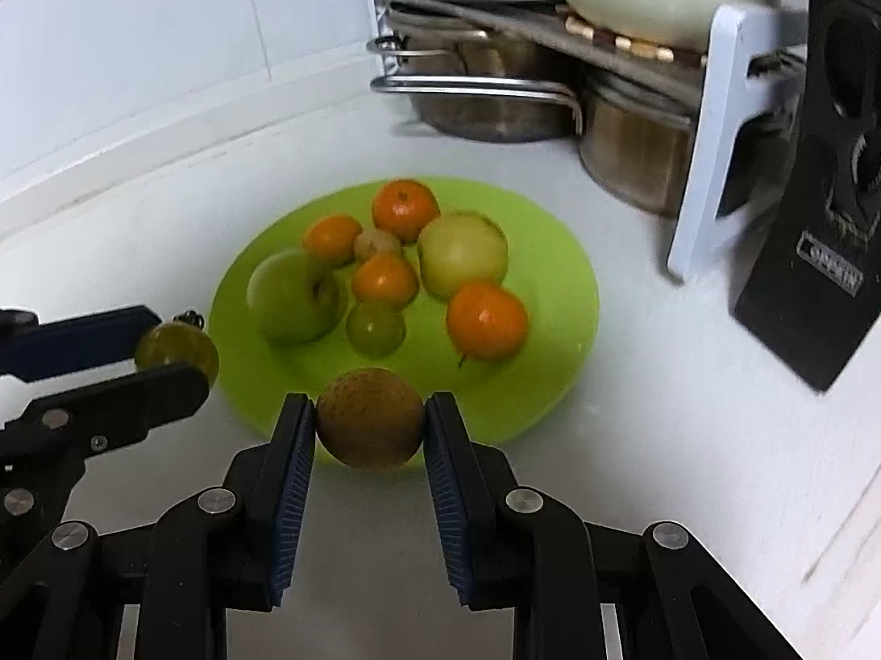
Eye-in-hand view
1. Determine whether the brown round fruit located at column 367, row 411 is narrower than 0.035 metres.
Yes.
2. hey which is further back, the green plate or the brown round fruit located at column 367, row 411
The green plate.
3. Not the pixel distance, the real one: how far is the green plate located at column 506, row 396 from the brown round fruit located at column 367, row 411? Round it.
0.13 metres.
